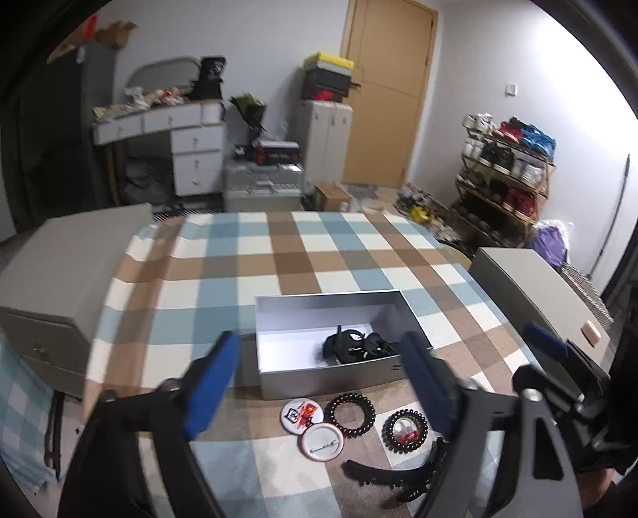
Prompt: Depth estimate for point column 256, row 264, please.
Response: 408mm

Prompt: Which sits in front relative to the camera, point column 293, row 116 or point column 373, row 446?
Response: point column 373, row 446

Prompt: What's the depth of point column 497, row 258 in this frame?
Response: 464mm

Prompt: In this image, which is closer: point column 411, row 134 or point column 280, row 476?
Response: point column 280, row 476

